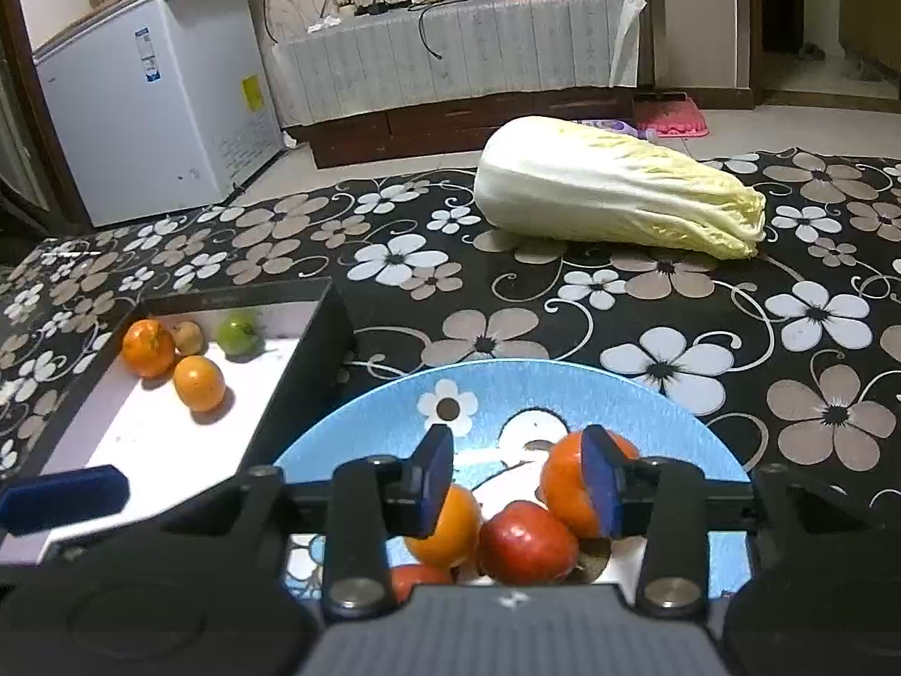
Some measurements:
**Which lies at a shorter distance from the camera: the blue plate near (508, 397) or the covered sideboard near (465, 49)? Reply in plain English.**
Of the blue plate near (508, 397) and the covered sideboard near (465, 49), the camera is closer to the blue plate.

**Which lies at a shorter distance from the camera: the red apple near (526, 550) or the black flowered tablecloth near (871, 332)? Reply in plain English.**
Of the red apple near (526, 550) and the black flowered tablecloth near (871, 332), the camera is closer to the red apple.

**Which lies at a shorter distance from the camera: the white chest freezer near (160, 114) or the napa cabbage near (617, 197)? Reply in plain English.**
Of the white chest freezer near (160, 114) and the napa cabbage near (617, 197), the camera is closer to the napa cabbage.

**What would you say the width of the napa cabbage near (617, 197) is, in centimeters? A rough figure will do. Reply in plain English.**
Side to side, the width of the napa cabbage near (617, 197) is about 8 centimetres.

